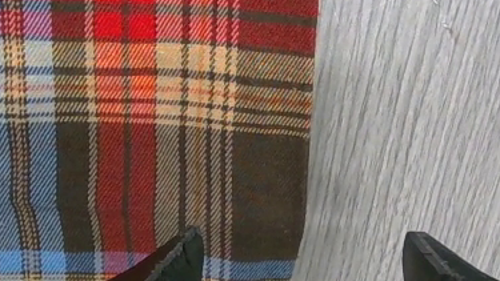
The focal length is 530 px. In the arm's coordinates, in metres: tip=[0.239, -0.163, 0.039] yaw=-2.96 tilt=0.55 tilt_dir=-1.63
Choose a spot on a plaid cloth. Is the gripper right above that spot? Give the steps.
Plaid cloth: at (103, 17)
Where the gripper would land: (297, 203)
Error right in the image ≈ -0.053 m
Error up in the image ≈ 0.060 m
Image right, in the arm's axes = (cos(yaw), sin(yaw)) = (cos(-2.96), sin(-2.96)) = (-0.984, -0.181)
Image up, in the arm's axes = (-sin(yaw), cos(yaw)) = (0.181, -0.984)
Move = error right * image right + error up * image up = -0.053 * (-0.984, -0.181) + 0.060 * (0.181, -0.984) = (0.063, -0.049) m
New position = tip + move = (0.239, -0.163) + (0.063, -0.049) = (0.302, -0.212) m
Length of the move = sqrt(0.063^2 + (-0.049)^2) = 0.080 m
Lined up (within 0.02 m)? 0.080 >= 0.02, so no
